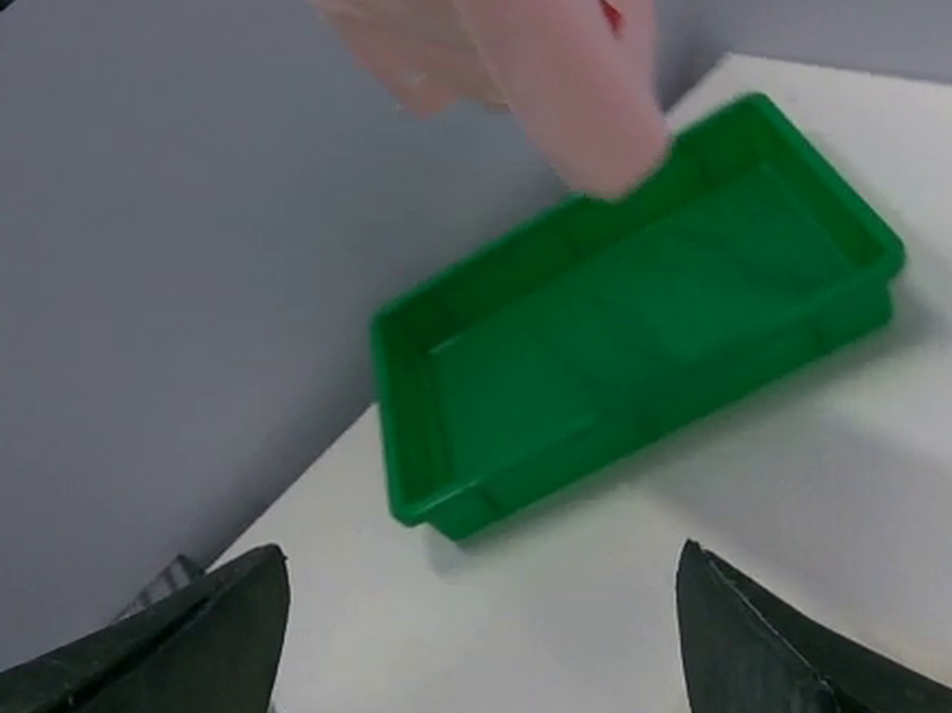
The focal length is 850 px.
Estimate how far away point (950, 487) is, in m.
0.466
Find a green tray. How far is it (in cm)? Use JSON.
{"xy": [604, 326], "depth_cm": 67.7}
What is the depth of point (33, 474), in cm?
68.8
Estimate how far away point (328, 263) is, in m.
0.747
